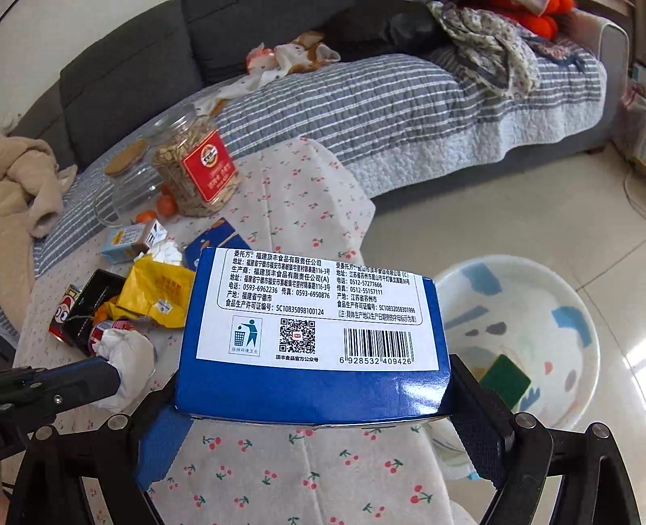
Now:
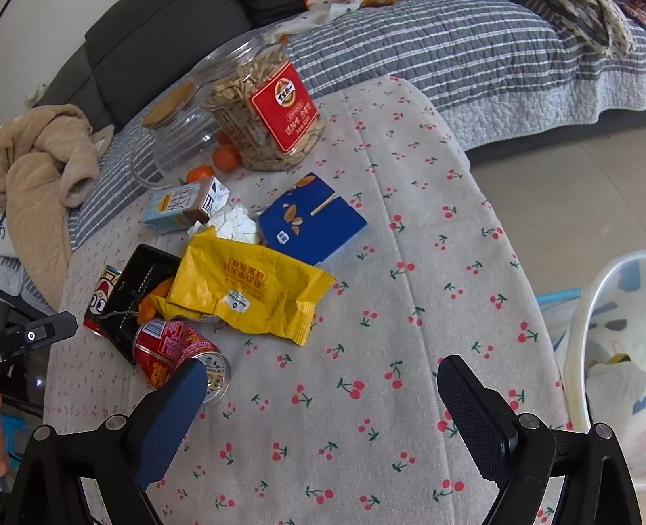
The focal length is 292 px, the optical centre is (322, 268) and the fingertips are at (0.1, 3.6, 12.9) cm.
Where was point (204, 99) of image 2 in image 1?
[151, 158]
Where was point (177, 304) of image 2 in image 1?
[123, 307]
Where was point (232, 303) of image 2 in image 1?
[160, 307]
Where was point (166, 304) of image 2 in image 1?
[115, 308]
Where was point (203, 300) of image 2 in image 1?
[141, 305]
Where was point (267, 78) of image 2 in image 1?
[196, 145]
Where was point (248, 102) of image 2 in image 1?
[180, 163]
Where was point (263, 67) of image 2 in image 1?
[194, 135]
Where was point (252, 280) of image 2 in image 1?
[173, 290]
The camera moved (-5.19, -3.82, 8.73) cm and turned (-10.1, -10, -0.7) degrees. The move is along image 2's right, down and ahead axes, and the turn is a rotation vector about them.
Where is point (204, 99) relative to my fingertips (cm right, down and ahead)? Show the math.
Match in image 1: (151, 158)
Lens distortion: too large to triangulate
Depth by eye: about 24.5 cm
Right of the camera: about -12.0 cm
Down from the camera: about -17.3 cm
Offset = (right, down, depth) - fingertips = (-12.0, -17.3, 24.5) - (0.1, 3.6, 12.9) = (-12.1, -20.9, 11.6) cm
Between the fingers? no
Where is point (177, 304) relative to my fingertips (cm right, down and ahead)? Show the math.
Match in image 1: (123, 307)
Lens distortion: too large to triangulate
Depth by eye: about 21.0 cm
Right of the camera: about -11.5 cm
Down from the camera: about 2.8 cm
Offset = (right, down, depth) - fingertips = (-11.5, 2.8, 21.0) - (0.1, 3.6, 12.9) = (-11.6, -0.8, 8.1) cm
Between the fingers? no
